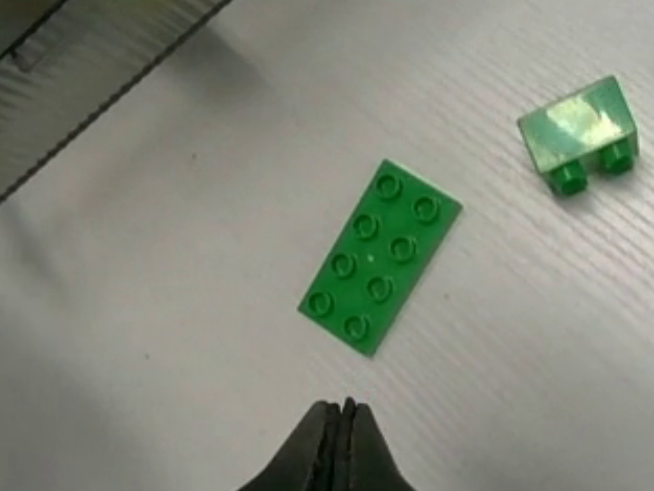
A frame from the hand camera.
* **the spot at column 17, row 460 distance to camera (meters):** 0.35
* **the spot at column 3, row 412 distance to camera (meters):** 0.36
* **the spot at column 218, row 268 distance to camera (meters):** 0.32
* **the spot at column 180, row 115 distance to camera (meters):** 0.34
* **the spot at column 404, row 253 distance to camera (meters):** 0.29
* **the spot at column 36, row 220 distance to camera (meters):** 0.36
* **depth reading for the spot at column 573, row 452 (meters):** 0.27
* **d(the spot at column 218, row 268, the spot at column 180, row 115) (meters):** 0.06
